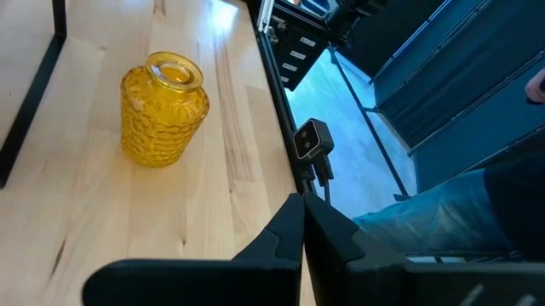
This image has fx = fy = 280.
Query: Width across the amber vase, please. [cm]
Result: 7.3
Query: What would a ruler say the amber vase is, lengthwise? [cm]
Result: 10.7
